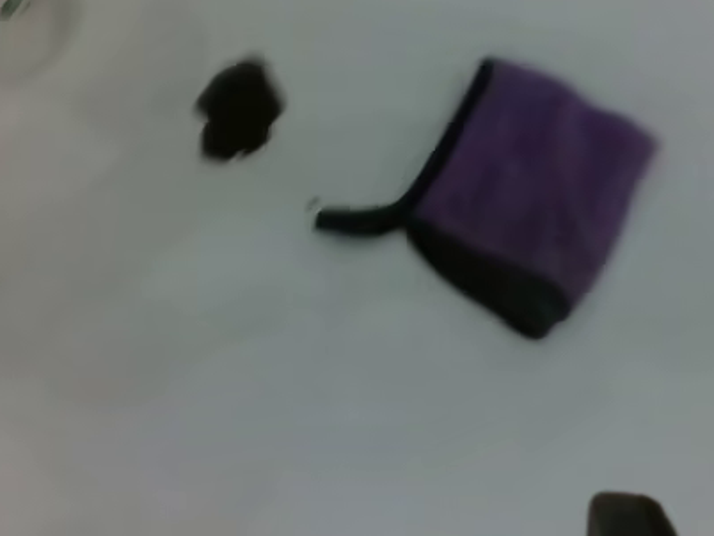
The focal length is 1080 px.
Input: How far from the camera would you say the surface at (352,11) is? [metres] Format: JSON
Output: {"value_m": 0.619}
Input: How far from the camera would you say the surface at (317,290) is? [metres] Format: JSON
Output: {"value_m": 0.547}
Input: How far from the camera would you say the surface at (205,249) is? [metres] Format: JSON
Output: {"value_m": 0.561}
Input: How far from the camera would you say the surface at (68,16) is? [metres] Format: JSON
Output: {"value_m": 0.631}
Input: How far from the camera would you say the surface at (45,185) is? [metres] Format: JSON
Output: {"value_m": 0.585}
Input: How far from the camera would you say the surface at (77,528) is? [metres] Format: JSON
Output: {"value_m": 0.506}
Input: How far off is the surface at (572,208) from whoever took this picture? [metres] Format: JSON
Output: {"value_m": 0.543}
